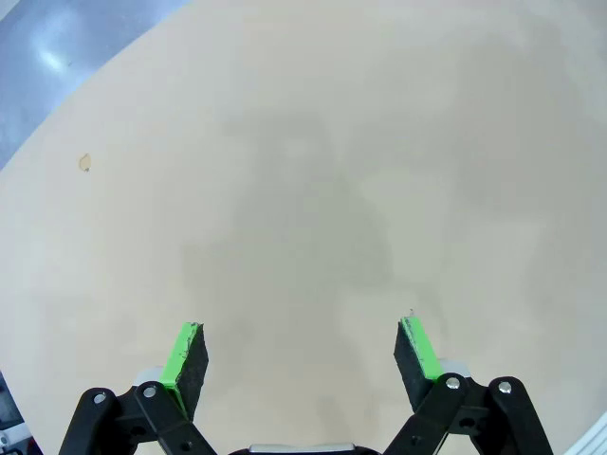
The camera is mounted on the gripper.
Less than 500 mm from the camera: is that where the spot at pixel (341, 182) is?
Yes
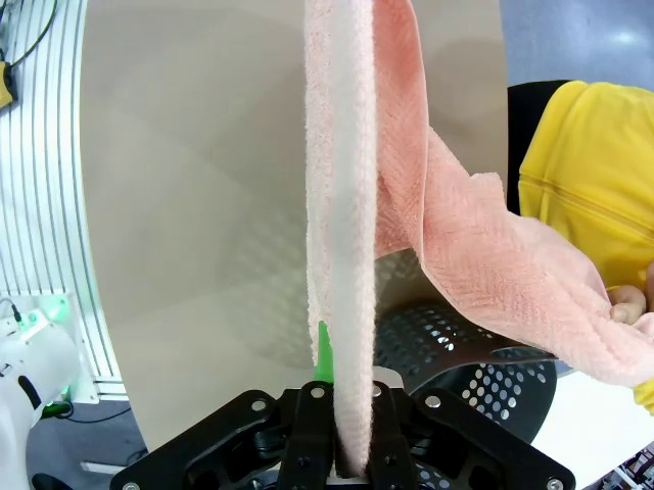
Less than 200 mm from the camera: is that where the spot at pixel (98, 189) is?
No
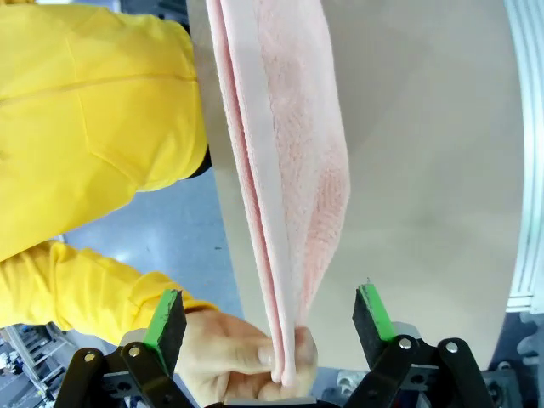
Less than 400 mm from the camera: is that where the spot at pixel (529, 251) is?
No
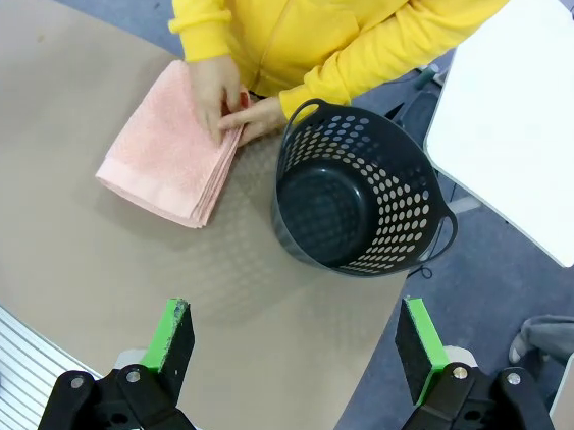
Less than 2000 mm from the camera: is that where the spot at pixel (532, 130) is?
Yes
